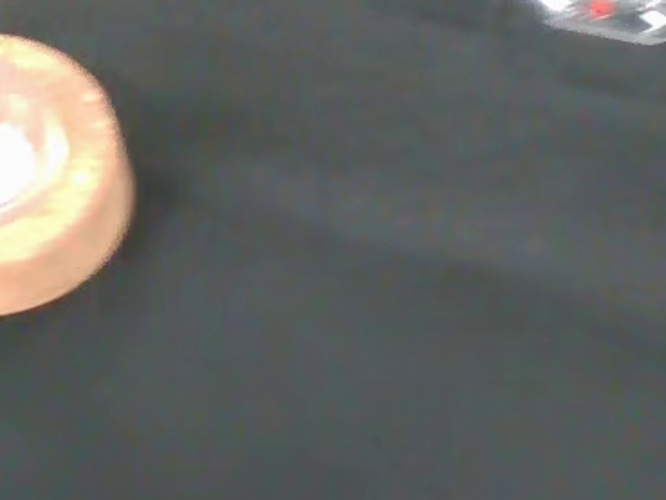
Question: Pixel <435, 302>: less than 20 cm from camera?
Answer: no

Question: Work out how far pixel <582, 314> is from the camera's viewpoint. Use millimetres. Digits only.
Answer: 329

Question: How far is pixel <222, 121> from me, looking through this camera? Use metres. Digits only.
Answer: 0.356

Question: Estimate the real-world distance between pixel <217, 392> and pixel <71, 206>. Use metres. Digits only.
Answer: 0.066

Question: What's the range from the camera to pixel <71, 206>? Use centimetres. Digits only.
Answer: 30.7

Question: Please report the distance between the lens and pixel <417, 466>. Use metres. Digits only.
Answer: 0.307

